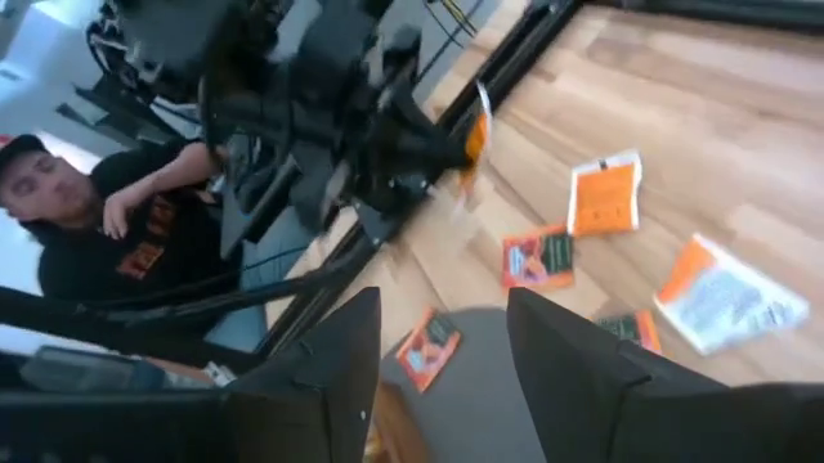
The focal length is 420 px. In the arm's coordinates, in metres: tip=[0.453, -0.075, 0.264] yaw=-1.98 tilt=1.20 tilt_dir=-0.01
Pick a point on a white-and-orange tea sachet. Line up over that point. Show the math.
White-and-orange tea sachet: pixel (608, 178)
Where the gripper would land: (729, 455)
Gap right in the image ≈ 0.000 m
Gap up in the image ≈ 0.238 m
Image right, in the arm's axes = (cos(yaw), sin(yaw)) = (cos(-1.98), sin(-1.98)) = (-0.398, -0.917)
Image up, in the arm's axes = (-sin(yaw), cos(yaw)) = (0.917, -0.398)
Move = gap right × image right + gap up × image up = 0.000 × (-0.398, -0.917) + 0.238 × (0.917, -0.398) = (0.218, -0.095) m
New position = tip + move = (0.453, -0.075) + (0.218, -0.095) = (0.671, -0.170) m
Length of the move = √(0.218² + (-0.095)²) = 0.238 m
Lined up to begin with (within 0.02 m)? 0.238 ≥ 0.02, so no
